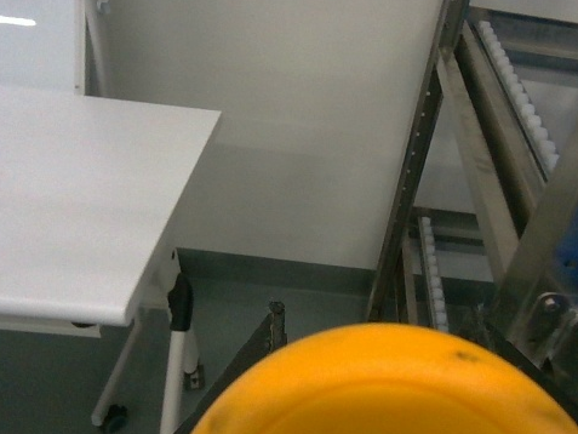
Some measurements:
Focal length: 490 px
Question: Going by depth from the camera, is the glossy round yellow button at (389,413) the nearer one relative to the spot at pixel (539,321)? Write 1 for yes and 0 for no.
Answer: 1

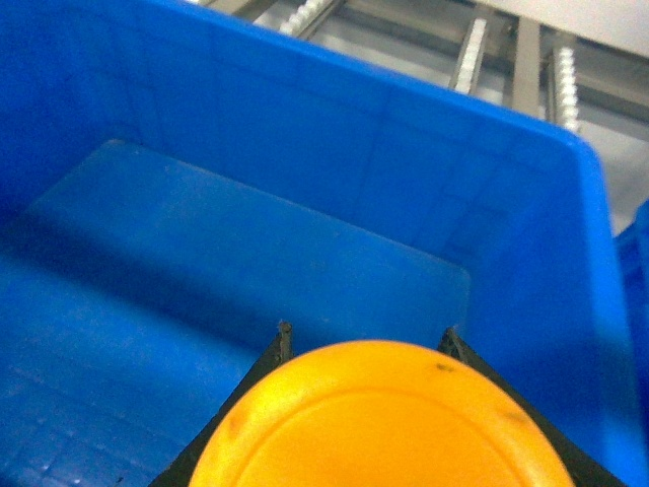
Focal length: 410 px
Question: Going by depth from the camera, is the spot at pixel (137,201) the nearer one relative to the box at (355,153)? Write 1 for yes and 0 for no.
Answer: 0

